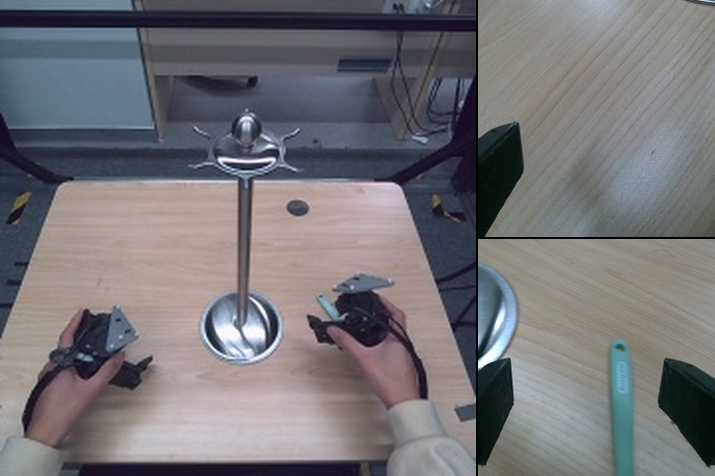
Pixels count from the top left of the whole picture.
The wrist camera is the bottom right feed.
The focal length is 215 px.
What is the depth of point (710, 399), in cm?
6.8
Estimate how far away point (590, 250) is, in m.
0.226
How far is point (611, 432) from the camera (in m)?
0.140
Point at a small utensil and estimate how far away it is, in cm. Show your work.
Pixel: (622, 402)
Edge pixels: (610, 407), (633, 407)
Apparent span = 633 − 610 = 23 px
Actual span ≈ 1.5 cm
Depth = focal length × actual span / apparent span = 215 × 1.5 / 23 = 14.0 cm
